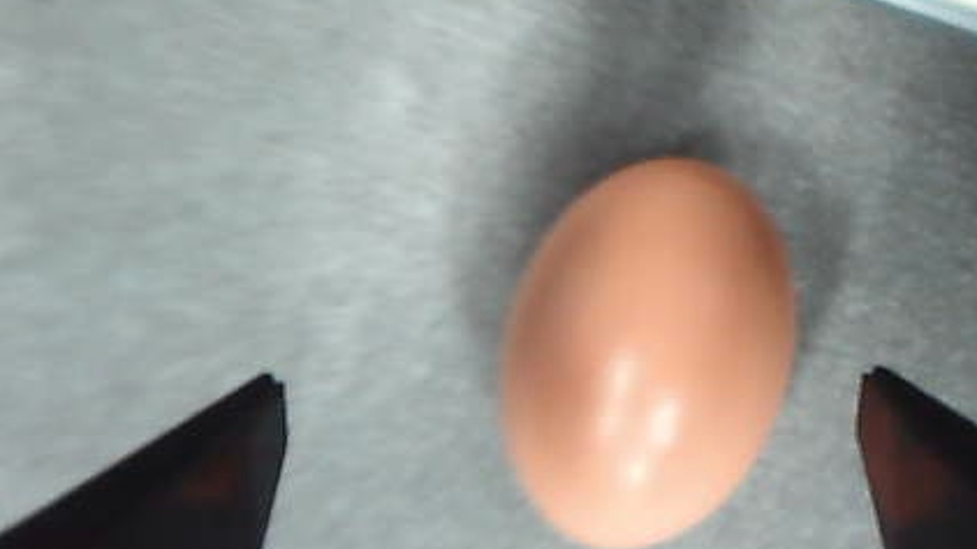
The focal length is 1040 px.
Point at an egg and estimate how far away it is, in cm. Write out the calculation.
Pixel: (647, 350)
Edge pixels: (649, 160), (649, 545)
Apparent span = 545 - 160 = 385 px
Real span ≈ 5.7 cm
Depth = focal length * real span / apparent span = 1040 * 5.7 / 385 = 15.4 cm
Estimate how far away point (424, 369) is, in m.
0.19
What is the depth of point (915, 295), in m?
0.18
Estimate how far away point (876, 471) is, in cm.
11.5
